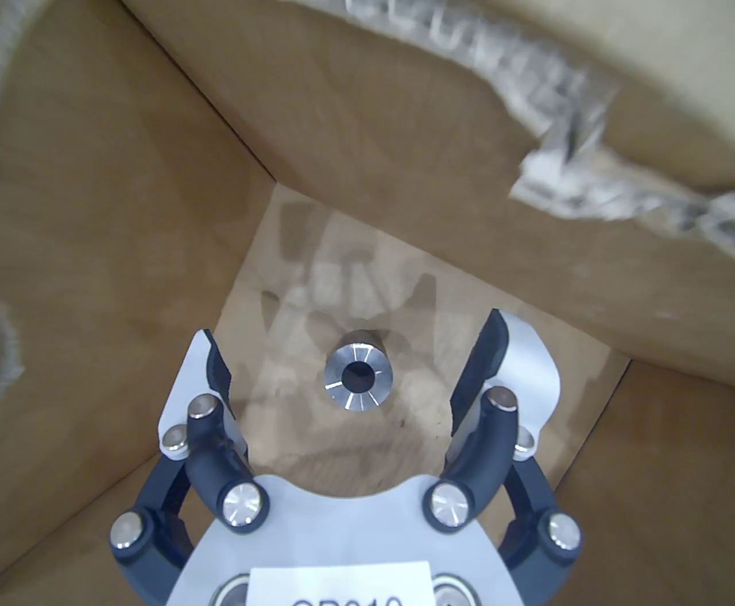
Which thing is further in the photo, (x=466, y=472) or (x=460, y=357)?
(x=460, y=357)

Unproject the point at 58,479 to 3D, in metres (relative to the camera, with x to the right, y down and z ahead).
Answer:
(-0.140, 0.083, 0.121)

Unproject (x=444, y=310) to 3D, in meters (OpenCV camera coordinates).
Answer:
(0.062, 0.007, 0.196)

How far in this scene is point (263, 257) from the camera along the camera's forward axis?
0.20 m

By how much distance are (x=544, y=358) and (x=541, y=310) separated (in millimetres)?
132

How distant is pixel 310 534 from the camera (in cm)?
6.3

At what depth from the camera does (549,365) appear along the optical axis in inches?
3.17

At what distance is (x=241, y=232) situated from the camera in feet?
0.61

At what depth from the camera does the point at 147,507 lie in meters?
0.07

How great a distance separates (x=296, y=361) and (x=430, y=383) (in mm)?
99

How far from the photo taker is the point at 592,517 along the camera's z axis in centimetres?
17.5

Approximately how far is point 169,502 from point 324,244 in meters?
0.16

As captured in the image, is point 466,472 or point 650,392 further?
point 650,392

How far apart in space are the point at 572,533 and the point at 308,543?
2.67 inches

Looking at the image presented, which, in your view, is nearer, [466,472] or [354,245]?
[466,472]

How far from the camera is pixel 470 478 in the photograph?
6.9 centimetres

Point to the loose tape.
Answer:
(573, 144)

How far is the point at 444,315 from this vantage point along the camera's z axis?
0.20 m
